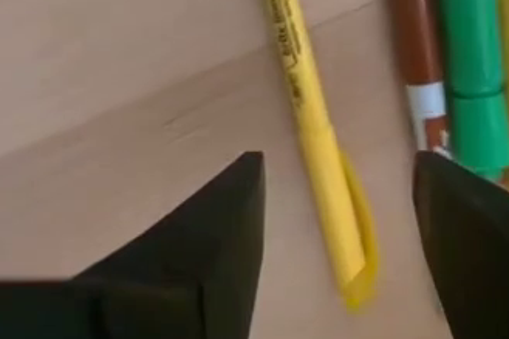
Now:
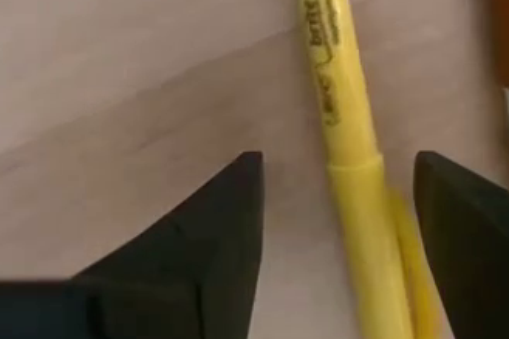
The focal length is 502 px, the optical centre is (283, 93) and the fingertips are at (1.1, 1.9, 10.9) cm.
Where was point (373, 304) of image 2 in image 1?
[334, 229]
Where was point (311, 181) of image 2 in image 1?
[288, 146]
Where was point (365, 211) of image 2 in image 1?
[325, 167]
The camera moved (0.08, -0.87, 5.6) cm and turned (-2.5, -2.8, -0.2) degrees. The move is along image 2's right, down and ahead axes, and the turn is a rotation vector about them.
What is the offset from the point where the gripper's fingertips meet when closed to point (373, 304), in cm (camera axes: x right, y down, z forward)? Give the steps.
Same point in image 1: (334, 229)
Lens distortion: small
Corrected for the turn = (334, 229) rotated by (2.5, 2.8, 0.2) degrees = (358, 207)
Shift in y = 207 - 304 = -97 px
Pixels from centre = 207 - 93 = 114 px
Depth = (focal length × move down - pixels from centre × move ahead) / shift = (502 × (-0.87) - 114 × 5.6) / (-97) = (-436.74 - 638.4) / (-97) = -1075.14 / (-97) = 11.1 cm
Right of the camera = (x - centre x) × depth / focal length = (373 - 283) × 11.1 / 502 = 2.0 cm
Down from the camera = (y - centre y) × depth / focal length = (304 - 93) × 11.1 / 502 = 4.7 cm
Offset = (right, down, depth) - fingertips = (2.0, 4.7, 11.1) - (1.1, 1.9, 10.9) = (0.9, 2.8, 0.2) cm
Between the fingers? no
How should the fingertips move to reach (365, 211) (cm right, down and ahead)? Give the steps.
Same point in image 1: (325, 167)
Lens distortion: small
Corrected for the turn = (325, 167) rotated by (2.5, 2.8, 0.2) degrees = (349, 145)
Shift in y = 145 - 211 = -66 px
Pixels from centre = 145 - 93 = 52 px
Depth = (focal length × move down - pixels from centre × move ahead) / shift = (502 × (-0.87) - 52 × 5.6) / (-66) = (-436.74 - 291.2) / (-66) = -727.94 / (-66) = 11.0 cm
Right of the camera = (x - centre x) × depth / focal length = (365 - 283) × 11.0 / 502 = 1.8 cm
Down from the camera = (y - centre y) × depth / focal length = (211 - 93) × 11.0 / 502 = 2.6 cm
Offset = (right, down, depth) - fingertips = (1.8, 2.6, 11.0) - (1.1, 1.9, 10.9) = (0.7, 0.7, 0.1) cm
Between the fingers? yes
